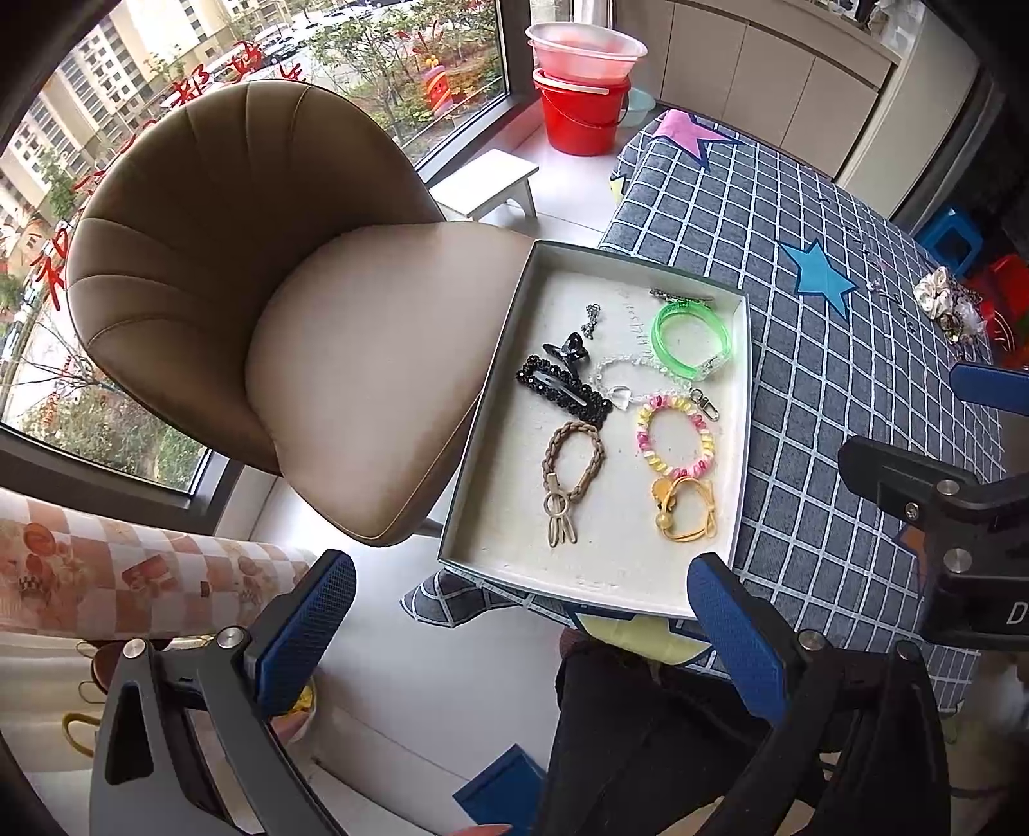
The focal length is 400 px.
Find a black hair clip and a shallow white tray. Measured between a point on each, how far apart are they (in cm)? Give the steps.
Black hair clip: at (541, 375), depth ~ 32.9 cm
Shallow white tray: at (619, 564), depth ~ 28.9 cm
Offset in the image plane ~ 16.0 cm
Depth offset = 32.9 - 28.9 = 4.0 cm
Total distance = sqrt(offset in the image plane**2 + depth offset**2) = sqrt(16.0**2 + 4.0**2) = 16.5 cm
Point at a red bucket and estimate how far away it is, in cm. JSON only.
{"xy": [580, 117], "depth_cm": 100.2}
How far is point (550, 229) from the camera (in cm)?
110.4
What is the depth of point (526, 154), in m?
1.226
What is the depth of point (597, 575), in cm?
28.8
